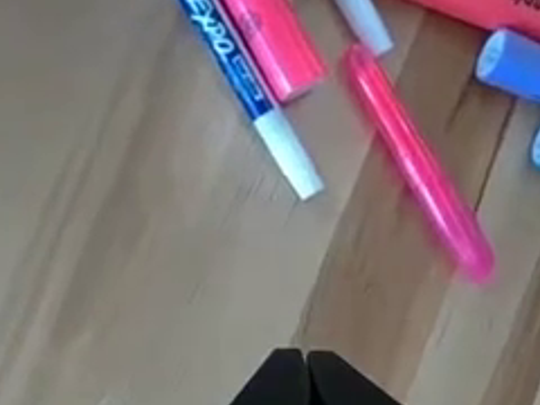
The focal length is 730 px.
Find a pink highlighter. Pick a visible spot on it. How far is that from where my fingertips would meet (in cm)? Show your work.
Where the fingertips would meet: pixel (315, 390), depth ~ 11.0 cm
Pink highlighter: pixel (451, 212), depth ~ 23.9 cm
Forward = object depth - fingertip depth = 23.9 - 11.0 = 12.9 cm
Right of the fingertips ~ 5.6 cm
Down from the fingertips ~ -3.6 cm
Total distance = sqrt(forward**2 + right**2 + down**2) = sqrt(12.9**2 + 5.6**2 + (-3.6)**2) = 14.5 cm
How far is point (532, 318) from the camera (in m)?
0.25
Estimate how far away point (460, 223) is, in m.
0.24
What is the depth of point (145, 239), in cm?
22.8
